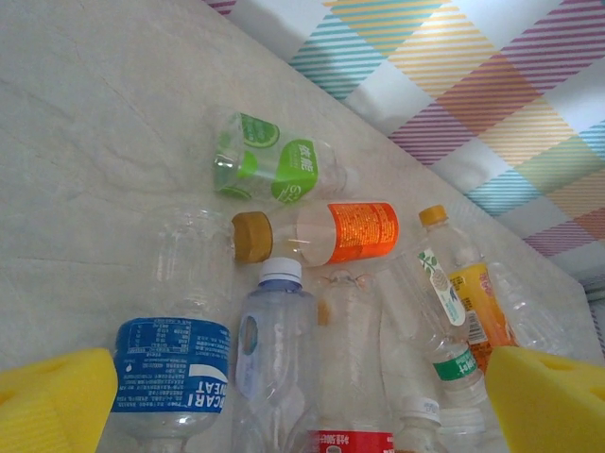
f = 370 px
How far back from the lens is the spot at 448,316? 34.4 centimetres
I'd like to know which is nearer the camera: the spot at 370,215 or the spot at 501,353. The spot at 501,353
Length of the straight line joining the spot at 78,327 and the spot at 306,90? 35.7 centimetres
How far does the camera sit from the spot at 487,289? 40.0 centimetres
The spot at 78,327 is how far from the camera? 22.2 centimetres
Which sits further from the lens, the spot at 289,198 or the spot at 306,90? The spot at 306,90
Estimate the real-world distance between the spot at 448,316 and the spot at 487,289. 8.8 centimetres
